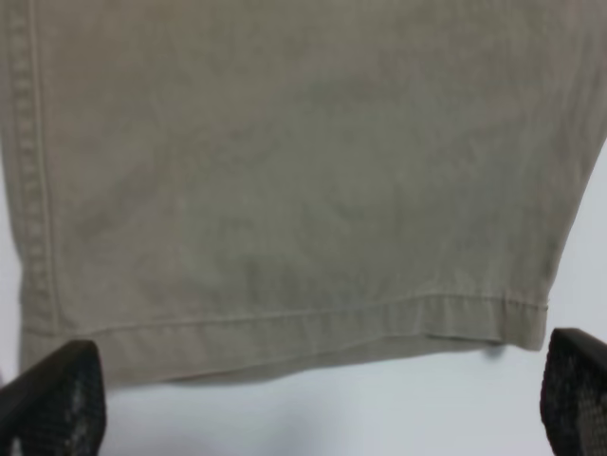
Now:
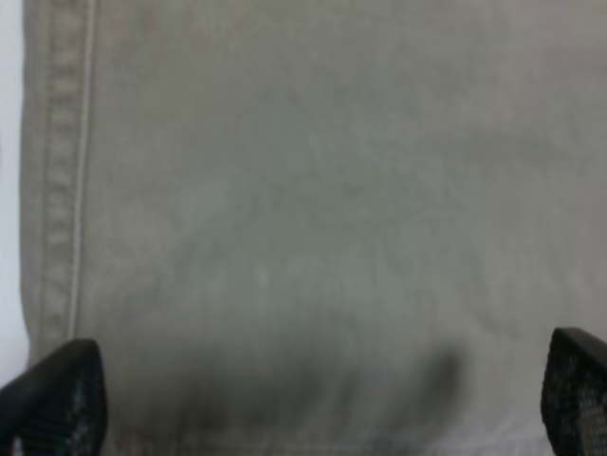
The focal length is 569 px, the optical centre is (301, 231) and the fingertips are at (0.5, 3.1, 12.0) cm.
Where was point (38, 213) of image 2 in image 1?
[15, 170]
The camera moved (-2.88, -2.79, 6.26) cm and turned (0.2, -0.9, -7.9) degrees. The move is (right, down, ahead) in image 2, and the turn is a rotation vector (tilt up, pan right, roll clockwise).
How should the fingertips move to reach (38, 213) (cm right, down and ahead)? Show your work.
Match in image 1: (15, 170)
Lens distortion: small
Without the rotation = (15, 170) rotated by (-0.2, 0.9, 7.9) degrees = (37, 135)
Parallax in y = 135 - 213 = -78 px
Pixels from centre = 135 - 231 = -96 px
Depth = (focal length · move down - pixels from centre · move ahead) / parallax = (569 · (-2.79) - (-96) · 6.26) / (-78) = (-1587.51 - (-600.96)) / (-78) = -986.55 / (-78) = 12.6 cm
Right of the camera = (x - centre x) · depth / focal length = (38 - 301) · 12.6 / 569 = -5.8 cm
Down from the camera = (y - centre y) · depth / focal length = (213 - 231) · 12.6 / 569 = -0.4 cm
From the fingertips = (right, down, depth) - fingertips = (-5.8, -0.4, 12.6) - (0.5, 3.1, 12.0) = (-6.3, -3.5, 0.6) cm
Would closing now pinch that exact spot? no
